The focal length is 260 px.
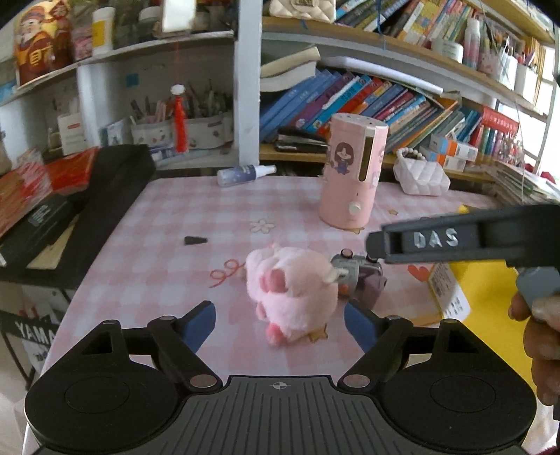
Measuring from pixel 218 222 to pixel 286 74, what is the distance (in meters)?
0.331

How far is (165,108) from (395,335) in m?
0.708

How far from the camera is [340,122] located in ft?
1.030

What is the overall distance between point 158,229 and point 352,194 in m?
0.295

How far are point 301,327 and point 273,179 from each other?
0.365 meters

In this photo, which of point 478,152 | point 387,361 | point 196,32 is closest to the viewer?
point 387,361

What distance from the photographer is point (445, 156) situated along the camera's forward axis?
559mm

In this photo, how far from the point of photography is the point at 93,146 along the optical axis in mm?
474

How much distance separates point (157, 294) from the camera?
27.4 cm

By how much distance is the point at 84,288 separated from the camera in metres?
0.265

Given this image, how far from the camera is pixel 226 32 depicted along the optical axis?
1.230 feet

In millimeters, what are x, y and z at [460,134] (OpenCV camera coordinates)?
(516, -310, 578)

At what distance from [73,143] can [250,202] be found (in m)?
0.557

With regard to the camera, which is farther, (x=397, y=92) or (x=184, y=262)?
(x=397, y=92)

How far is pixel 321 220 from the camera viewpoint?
1.350ft

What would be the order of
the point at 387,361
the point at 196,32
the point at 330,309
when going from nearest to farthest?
the point at 387,361, the point at 330,309, the point at 196,32

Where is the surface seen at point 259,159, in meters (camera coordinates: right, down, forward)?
(-0.048, -0.179, 0.548)

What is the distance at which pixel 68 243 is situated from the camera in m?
0.301

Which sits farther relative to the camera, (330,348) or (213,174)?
(213,174)

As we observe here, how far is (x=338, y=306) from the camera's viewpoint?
10.87 inches

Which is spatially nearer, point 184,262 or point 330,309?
point 330,309

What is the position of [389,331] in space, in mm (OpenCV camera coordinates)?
(39, 32, 85)

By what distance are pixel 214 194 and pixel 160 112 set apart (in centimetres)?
34.0
